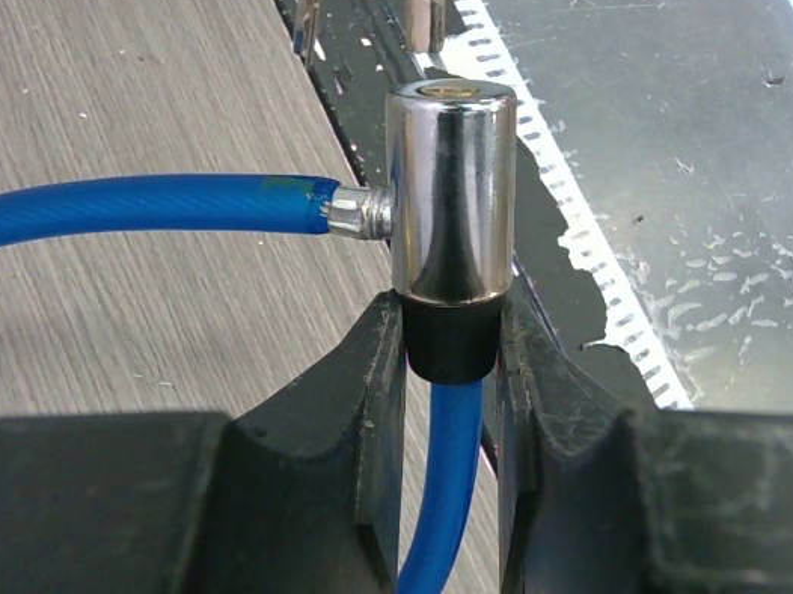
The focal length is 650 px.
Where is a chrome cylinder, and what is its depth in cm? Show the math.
Location: (453, 115)
Opposite edges: (449, 79), (457, 305)
Span in pixels = √((457 - 449)² + (305 - 79)²) = 226 px
Actual span ≈ 4.2 cm
Distance = focal length · actual span / span in pixels = 650 · 4.2 / 226 = 12.1 cm
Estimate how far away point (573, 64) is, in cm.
42.7
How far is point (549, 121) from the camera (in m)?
0.400
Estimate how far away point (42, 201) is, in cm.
14.0
